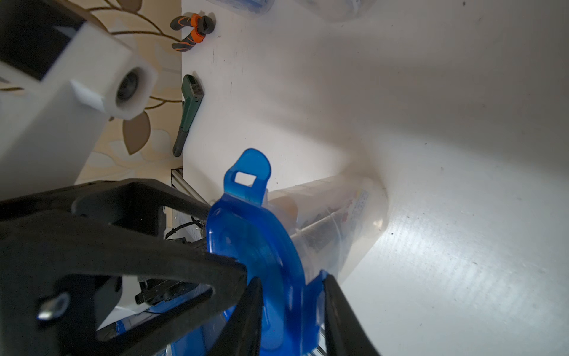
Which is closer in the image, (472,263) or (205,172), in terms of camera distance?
(472,263)

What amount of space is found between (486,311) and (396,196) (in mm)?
101

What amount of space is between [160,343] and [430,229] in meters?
0.201

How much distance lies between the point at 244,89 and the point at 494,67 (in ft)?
0.902

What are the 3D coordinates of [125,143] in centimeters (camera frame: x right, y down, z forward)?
(-41.2, -7.2, 49.8)

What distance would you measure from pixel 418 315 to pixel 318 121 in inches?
8.07

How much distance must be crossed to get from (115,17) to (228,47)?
29.2 cm

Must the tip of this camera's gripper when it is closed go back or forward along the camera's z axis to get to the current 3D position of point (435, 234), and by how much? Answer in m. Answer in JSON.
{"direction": "forward", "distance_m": 0.074}

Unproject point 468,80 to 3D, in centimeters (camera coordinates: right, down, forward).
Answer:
(12.9, -6.3, 14.4)

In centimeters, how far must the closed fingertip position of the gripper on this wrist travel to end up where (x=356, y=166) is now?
14.3

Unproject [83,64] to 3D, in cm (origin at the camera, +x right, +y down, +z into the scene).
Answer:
(-9.1, -4.5, 8.7)

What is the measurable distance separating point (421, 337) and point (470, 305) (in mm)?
57

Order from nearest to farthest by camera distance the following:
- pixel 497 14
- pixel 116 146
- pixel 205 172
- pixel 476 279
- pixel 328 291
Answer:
pixel 328 291 < pixel 497 14 < pixel 476 279 < pixel 205 172 < pixel 116 146

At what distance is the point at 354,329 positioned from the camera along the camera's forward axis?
6.6 cm

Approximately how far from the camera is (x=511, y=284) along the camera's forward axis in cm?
14.3

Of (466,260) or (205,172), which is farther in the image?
(205,172)

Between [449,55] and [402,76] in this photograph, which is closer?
[449,55]

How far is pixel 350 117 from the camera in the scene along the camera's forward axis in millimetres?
203

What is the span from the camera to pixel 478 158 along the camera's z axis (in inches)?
5.72

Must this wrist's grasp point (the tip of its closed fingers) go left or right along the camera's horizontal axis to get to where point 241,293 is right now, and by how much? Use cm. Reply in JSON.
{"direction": "left", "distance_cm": 2.7}

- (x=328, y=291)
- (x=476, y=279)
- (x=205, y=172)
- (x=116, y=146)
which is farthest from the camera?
(x=116, y=146)

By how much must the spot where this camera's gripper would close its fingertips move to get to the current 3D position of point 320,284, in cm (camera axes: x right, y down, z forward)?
(1.6, 0.3, 0.9)

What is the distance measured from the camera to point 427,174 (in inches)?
6.58

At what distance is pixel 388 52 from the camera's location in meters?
0.174

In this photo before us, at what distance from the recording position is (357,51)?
0.191 m

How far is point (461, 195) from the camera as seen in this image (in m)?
0.154

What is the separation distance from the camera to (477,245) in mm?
152
